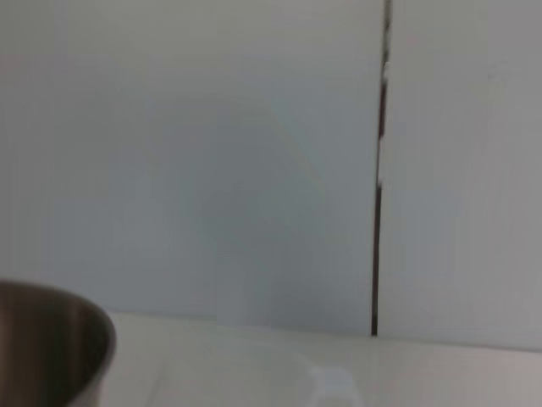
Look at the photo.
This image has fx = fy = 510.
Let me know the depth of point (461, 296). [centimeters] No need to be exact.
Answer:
approx. 41 cm
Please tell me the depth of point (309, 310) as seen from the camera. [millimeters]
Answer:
approx. 439 mm
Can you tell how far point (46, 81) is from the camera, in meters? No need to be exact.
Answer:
approx. 0.47 m
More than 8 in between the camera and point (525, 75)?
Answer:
yes
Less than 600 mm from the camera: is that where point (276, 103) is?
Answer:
yes
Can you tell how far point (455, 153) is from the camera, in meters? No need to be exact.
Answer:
approx. 0.38 m
